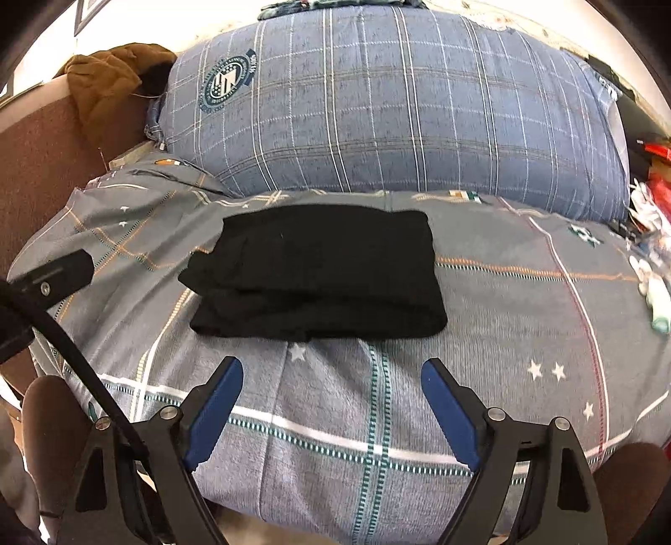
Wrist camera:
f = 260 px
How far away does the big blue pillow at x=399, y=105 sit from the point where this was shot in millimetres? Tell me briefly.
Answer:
In camera coordinates, the big blue pillow at x=399, y=105 has a depth of 379 millimetres.
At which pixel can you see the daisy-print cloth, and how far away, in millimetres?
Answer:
I can't tell, because I don't see any daisy-print cloth.
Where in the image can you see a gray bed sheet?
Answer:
x=503, y=319
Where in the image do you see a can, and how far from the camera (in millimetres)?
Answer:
No can in view, so I can't say.
